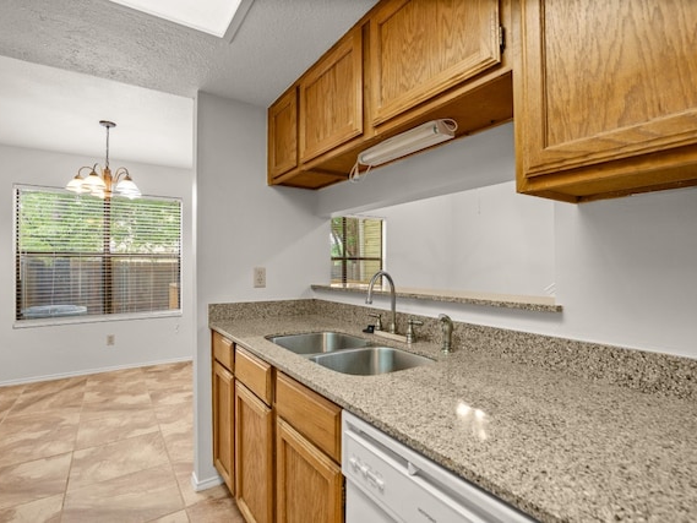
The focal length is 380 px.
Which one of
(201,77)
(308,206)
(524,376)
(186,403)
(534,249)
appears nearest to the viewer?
(524,376)

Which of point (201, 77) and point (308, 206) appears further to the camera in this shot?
point (308, 206)

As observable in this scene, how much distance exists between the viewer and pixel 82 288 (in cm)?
420

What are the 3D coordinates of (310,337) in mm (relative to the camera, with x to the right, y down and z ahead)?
(-196, 394, 1968)

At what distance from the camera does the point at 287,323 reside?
2166 millimetres

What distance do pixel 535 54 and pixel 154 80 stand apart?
6.51 feet

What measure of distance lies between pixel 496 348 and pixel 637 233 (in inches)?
23.1

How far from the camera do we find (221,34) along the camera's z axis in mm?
1668

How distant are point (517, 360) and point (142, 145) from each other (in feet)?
12.7

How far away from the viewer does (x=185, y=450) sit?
2.52m

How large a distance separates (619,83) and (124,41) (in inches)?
76.1

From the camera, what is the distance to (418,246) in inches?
220

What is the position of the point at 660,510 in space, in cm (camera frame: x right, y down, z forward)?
(44, 35, 53)

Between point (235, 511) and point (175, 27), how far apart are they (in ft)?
7.49

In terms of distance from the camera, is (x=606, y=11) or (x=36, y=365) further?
(x=36, y=365)

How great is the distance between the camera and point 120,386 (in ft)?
12.5

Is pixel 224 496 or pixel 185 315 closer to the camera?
pixel 224 496

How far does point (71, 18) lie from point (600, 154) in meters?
1.98

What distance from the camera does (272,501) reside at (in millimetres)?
1449

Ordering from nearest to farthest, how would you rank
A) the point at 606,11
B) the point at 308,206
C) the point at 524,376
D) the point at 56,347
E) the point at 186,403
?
the point at 606,11 → the point at 524,376 → the point at 308,206 → the point at 186,403 → the point at 56,347

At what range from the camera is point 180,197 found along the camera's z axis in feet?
15.4

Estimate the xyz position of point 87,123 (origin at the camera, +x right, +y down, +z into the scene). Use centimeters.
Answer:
(-216, -115, 316)

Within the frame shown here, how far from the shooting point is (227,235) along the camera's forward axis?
2281mm
